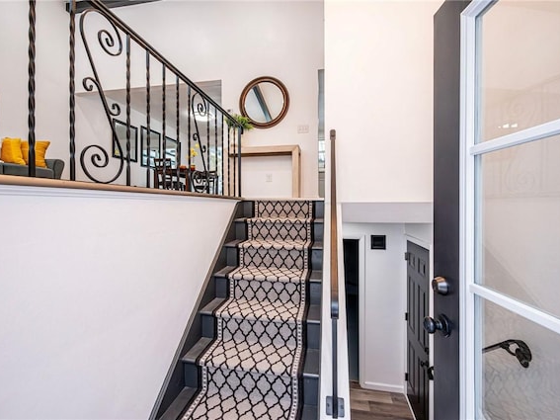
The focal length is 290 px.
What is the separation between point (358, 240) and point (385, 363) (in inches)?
63.7

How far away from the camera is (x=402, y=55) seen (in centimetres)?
220

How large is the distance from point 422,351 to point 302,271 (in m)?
1.81

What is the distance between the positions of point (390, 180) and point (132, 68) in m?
4.74

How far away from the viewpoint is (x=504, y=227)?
2.92ft

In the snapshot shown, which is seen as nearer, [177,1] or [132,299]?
[132,299]

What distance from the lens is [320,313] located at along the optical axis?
5.88 ft

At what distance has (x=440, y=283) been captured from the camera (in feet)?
3.54

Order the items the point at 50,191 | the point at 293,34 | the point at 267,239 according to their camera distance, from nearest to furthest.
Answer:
1. the point at 50,191
2. the point at 267,239
3. the point at 293,34

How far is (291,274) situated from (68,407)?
1385 millimetres

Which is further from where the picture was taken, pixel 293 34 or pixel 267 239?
pixel 293 34

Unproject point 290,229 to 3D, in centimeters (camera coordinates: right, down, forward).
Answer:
(9, 17, 249)

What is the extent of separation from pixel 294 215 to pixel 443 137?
171 centimetres

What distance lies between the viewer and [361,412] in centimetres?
345

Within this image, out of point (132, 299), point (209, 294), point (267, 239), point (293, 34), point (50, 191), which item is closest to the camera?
point (50, 191)

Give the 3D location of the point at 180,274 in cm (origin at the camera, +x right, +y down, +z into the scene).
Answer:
(-58, 37, 164)

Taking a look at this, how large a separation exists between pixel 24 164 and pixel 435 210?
137 inches

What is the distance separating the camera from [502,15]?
0.91 meters

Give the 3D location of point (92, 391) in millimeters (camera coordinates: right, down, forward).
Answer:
(-700, 677, 1055)

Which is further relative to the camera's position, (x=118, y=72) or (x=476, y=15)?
(x=118, y=72)

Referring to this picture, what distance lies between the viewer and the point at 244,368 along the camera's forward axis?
154 cm

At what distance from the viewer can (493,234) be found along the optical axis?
92 cm

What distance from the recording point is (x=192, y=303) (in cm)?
178
